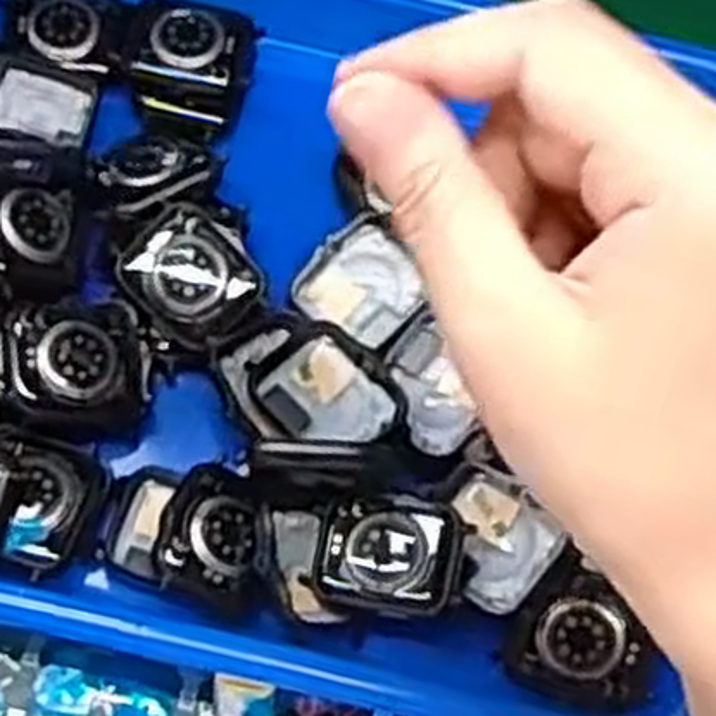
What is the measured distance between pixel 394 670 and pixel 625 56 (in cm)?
21.1

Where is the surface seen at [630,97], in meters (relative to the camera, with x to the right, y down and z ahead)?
(0.046, -0.044, 0.233)

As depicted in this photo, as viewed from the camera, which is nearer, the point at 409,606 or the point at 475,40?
the point at 475,40

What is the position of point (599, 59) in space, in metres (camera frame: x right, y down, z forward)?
(0.041, -0.051, 0.236)

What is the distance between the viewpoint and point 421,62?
24.9 cm

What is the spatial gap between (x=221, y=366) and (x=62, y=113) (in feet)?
0.37

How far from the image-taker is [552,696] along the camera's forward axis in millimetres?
384

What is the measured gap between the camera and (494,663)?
387 millimetres

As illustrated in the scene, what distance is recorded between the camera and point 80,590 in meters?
0.37

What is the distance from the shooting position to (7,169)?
387mm

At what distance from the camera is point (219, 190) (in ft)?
1.40

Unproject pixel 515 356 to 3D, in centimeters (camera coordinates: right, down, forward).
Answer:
(2.8, 0.0, 24.4)

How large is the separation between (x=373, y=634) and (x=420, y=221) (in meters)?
0.18

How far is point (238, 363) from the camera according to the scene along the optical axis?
39.2 cm

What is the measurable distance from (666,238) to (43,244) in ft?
0.74

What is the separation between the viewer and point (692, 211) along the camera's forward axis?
229 millimetres

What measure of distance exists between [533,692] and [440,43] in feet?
0.69

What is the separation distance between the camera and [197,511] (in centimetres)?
37.7

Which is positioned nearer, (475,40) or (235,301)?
(475,40)

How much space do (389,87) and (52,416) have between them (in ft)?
0.57

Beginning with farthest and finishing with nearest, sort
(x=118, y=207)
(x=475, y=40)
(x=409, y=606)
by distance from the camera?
(x=118, y=207) > (x=409, y=606) > (x=475, y=40)

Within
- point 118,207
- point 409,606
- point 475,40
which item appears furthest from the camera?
point 118,207
